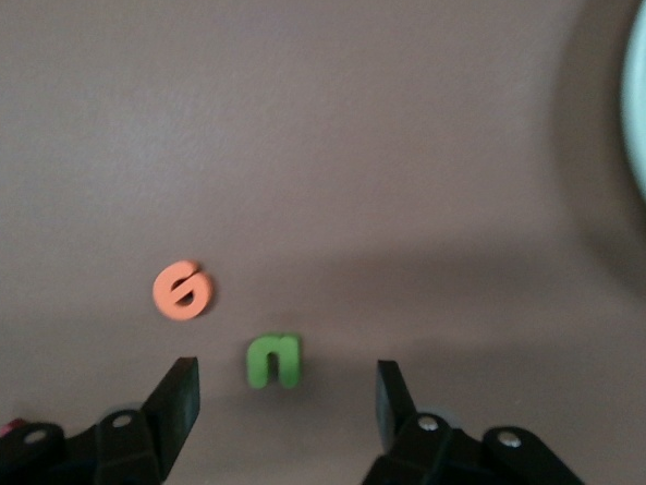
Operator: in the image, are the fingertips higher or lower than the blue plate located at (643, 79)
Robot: lower
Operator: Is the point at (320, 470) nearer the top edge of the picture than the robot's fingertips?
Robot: no
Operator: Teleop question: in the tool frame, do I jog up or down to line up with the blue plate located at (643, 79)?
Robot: up
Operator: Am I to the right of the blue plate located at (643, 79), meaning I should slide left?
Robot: no
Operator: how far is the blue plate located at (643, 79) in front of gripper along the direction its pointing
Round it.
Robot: ~1 cm
